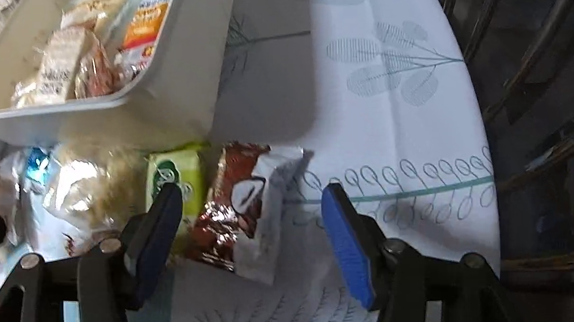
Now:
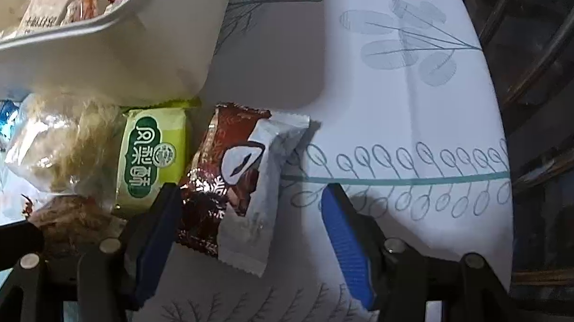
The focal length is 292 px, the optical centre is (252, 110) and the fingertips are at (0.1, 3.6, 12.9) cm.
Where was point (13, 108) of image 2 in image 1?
[42, 156]
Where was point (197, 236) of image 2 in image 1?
[217, 257]
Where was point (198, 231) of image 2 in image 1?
[217, 252]
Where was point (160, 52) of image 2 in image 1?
[171, 111]
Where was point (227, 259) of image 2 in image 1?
[243, 274]
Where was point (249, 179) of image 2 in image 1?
[255, 208]
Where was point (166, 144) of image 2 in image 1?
[184, 182]
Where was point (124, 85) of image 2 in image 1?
[143, 135]
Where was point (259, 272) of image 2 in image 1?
[270, 282]
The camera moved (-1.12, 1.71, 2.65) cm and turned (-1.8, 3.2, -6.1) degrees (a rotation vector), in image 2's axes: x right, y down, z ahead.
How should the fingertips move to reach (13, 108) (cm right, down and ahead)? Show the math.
Match in image 1: (42, 156)
Lens distortion: too large to triangulate
Depth by eye ~ 19.1 cm
Right of the camera ~ -20.9 cm
Down from the camera ~ -0.2 cm
Offset = (right, down, depth) - fingertips = (-20.9, -0.2, 19.1) - (0.1, 3.6, 12.9) = (-21.0, -3.8, 6.2) cm
Would the fingertips close on that exact spot? no
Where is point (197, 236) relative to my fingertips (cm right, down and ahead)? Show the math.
Match in image 1: (217, 257)
Lens distortion: too large to triangulate
Depth by eye ~ 12.2 cm
Right of the camera ~ -2.5 cm
Down from the camera ~ 5.7 cm
Offset = (right, down, depth) - fingertips = (-2.5, 5.7, 12.2) - (0.1, 3.6, 12.9) = (-2.6, 2.1, -0.7) cm
Would the fingertips close on that exact spot? no
